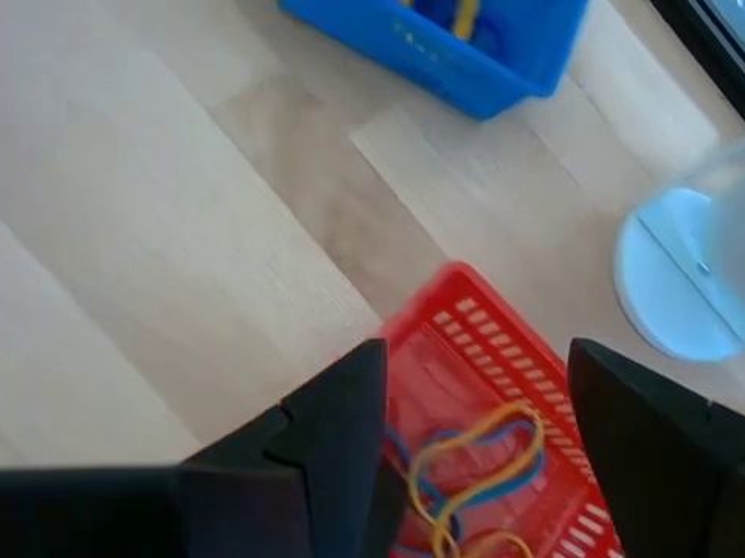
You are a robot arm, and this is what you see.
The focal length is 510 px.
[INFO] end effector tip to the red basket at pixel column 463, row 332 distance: 5 inches
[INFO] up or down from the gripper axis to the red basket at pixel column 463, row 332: down
